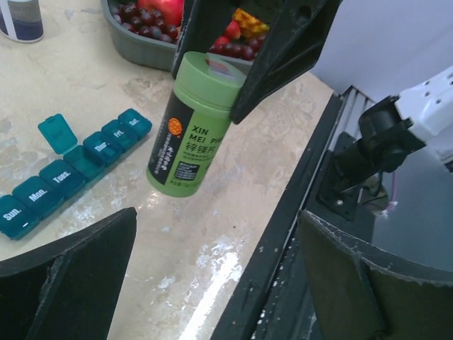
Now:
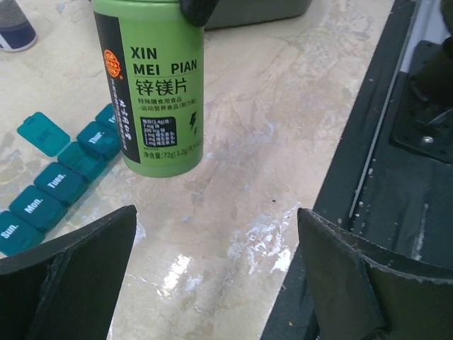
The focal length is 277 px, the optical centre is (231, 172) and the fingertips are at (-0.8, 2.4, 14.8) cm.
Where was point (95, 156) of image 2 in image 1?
[98, 163]
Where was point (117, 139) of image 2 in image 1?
[117, 153]
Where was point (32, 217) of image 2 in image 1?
[35, 205]
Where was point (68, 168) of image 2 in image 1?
[73, 167]
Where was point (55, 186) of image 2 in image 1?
[60, 181]
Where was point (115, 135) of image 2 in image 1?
[117, 149]
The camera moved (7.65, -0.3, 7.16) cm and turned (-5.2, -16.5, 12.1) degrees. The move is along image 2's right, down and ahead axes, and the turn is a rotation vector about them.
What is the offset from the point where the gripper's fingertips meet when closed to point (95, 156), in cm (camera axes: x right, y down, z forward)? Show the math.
Same point in image 1: (98, 163)
Lens distortion: small
Corrected for the turn = (98, 163) rotated by (5.2, 16.5, -12.1) degrees = (184, 157)
Parallax in x = 184 - 95 = 89 px
Pixels from centre = 184 - 231 = -47 px
Depth = (focal length * move right - pixels from centre * move ahead) / parallax = (277 * 7.65 - (-47) * 7.16) / 89 = (2119.05 - (-336.52)) / 89 = 2455.57 / 89 = 27.6 cm
Right of the camera = (x - centre x) * depth / focal length = (95 - 231) * 27.6 / 277 = -13.6 cm
Down from the camera = (y - centre y) * depth / focal length = (156 - 172) * 27.6 / 277 = -1.6 cm
Offset = (right, down, depth) - fingertips = (-13.6, -1.6, 27.6) - (-0.8, 2.4, 14.8) = (-12.8, -4.0, 12.8) cm
If I closed now, would that point be between the fingertips? no
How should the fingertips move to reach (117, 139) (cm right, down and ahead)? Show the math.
Same point in image 1: (117, 153)
Lens distortion: small
Corrected for the turn = (117, 153) rotated by (5.2, 16.5, -12.1) degrees = (198, 145)
Parallax in x = 198 - 117 = 81 px
Pixels from centre = 198 - 231 = -33 px
Depth = (focal length * move right - pixels from centre * move ahead) / parallax = (277 * 7.65 - (-33) * 7.16) / 81 = (2119.05 - (-236.28)) / 81 = 2355.33 / 81 = 29.1 cm
Right of the camera = (x - centre x) * depth / focal length = (117 - 231) * 29.1 / 277 = -12.0 cm
Down from the camera = (y - centre y) * depth / focal length = (139 - 172) * 29.1 / 277 = -3.5 cm
Offset = (right, down, depth) - fingertips = (-12.0, -3.5, 29.1) - (-0.8, 2.4, 14.8) = (-11.2, -5.9, 14.3) cm
If I closed now, would that point be between the fingertips? no
